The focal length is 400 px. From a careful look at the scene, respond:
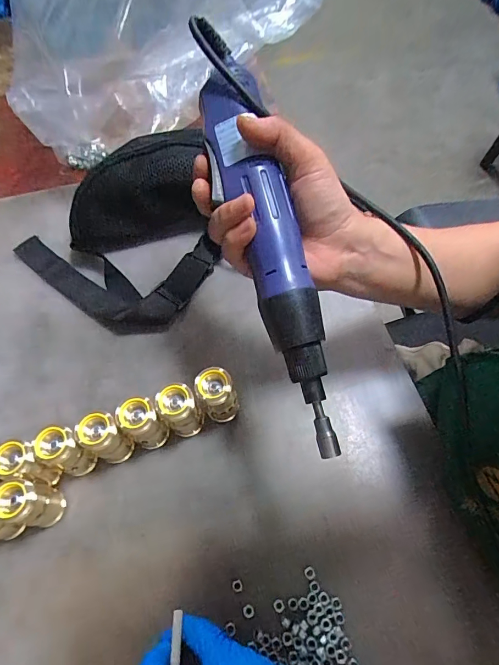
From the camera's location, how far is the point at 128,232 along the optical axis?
1.566 ft

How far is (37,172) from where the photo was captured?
559 mm

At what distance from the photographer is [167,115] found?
21.42 inches

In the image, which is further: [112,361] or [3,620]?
[112,361]

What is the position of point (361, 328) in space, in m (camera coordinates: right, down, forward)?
(0.124, -0.004, 0.442)

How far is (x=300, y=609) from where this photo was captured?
0.299 m

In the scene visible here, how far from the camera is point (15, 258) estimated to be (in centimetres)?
47.8

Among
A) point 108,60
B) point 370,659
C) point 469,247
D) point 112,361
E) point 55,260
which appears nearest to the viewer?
point 370,659

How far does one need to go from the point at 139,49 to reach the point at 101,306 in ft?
1.675

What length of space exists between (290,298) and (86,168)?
17.96 inches

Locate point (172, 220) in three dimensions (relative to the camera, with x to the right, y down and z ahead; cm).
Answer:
(-9.2, -13.4, 48.3)

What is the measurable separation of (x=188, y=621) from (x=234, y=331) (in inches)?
10.20

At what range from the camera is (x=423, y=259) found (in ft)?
0.968

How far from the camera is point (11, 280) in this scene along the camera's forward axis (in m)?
0.470

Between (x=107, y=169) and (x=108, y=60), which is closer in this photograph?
(x=107, y=169)

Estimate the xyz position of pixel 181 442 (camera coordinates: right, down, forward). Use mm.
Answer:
(-64, 104, 374)

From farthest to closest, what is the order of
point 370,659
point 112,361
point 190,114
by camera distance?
point 190,114, point 112,361, point 370,659

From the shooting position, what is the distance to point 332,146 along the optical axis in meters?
1.597

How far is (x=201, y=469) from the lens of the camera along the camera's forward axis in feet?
1.203

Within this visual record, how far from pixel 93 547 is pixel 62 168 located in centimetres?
48.1

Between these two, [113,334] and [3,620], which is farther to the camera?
[113,334]

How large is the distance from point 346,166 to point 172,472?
1590 mm

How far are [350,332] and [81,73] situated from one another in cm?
63.6
